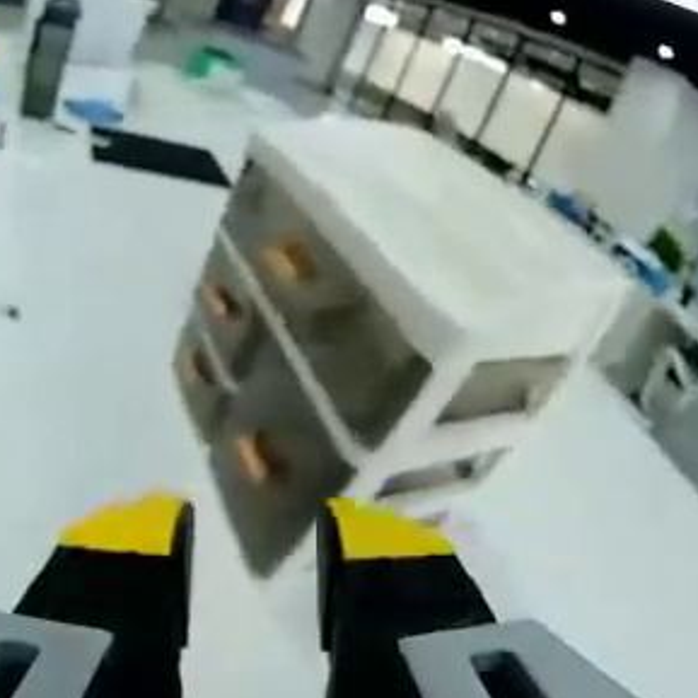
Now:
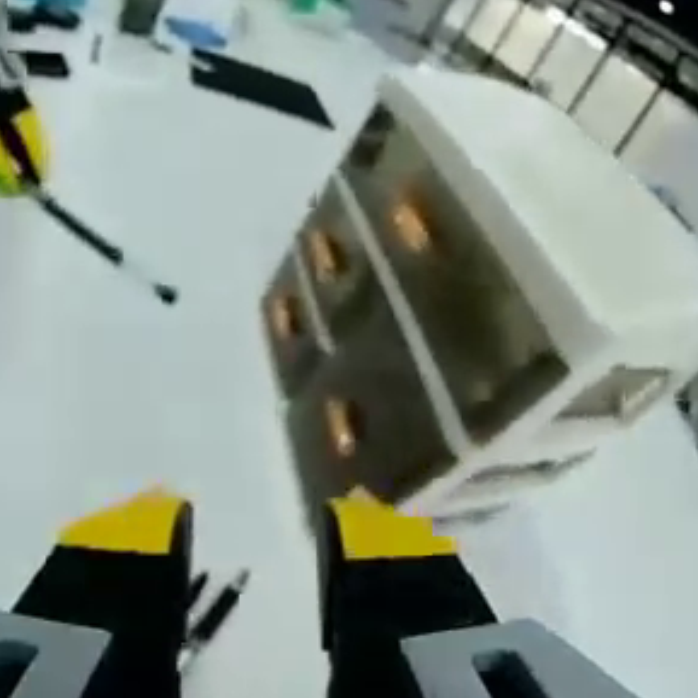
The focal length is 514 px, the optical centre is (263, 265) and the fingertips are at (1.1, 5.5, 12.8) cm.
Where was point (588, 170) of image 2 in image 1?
[445, 185]
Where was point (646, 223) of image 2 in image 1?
[509, 224]
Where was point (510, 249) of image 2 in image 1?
[365, 269]
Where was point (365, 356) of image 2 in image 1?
[264, 389]
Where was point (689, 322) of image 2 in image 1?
[567, 305]
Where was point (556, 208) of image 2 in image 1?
[408, 225]
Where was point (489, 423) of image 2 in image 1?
[375, 433]
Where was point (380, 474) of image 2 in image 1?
[296, 491]
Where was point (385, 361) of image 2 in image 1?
[280, 390]
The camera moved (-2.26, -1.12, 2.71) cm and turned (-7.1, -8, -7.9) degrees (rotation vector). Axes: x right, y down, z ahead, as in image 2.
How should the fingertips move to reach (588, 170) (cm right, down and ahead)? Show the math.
In image 1: (445, 185)
Lens distortion: too large to triangulate
Depth by eye ≈ 25.6 cm
Right of the camera ≈ 19.2 cm
Down from the camera ≈ -5.6 cm
Offset = (right, down, depth) − fingertips = (19.2, -5.6, 25.6) − (1.1, 5.5, 12.8) = (18.1, -11.1, 12.8) cm
If I closed now, would that point be between the fingertips? no
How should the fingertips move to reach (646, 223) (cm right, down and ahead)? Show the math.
In image 1: (509, 224)
Lens distortion: too large to triangulate
Depth by eye ≈ 22.3 cm
Right of the camera ≈ 21.0 cm
Down from the camera ≈ -2.3 cm
Offset = (right, down, depth) − fingertips = (21.0, -2.3, 22.3) − (1.1, 5.5, 12.8) = (19.9, -7.8, 9.5) cm
If I closed now, would that point be between the fingertips? no
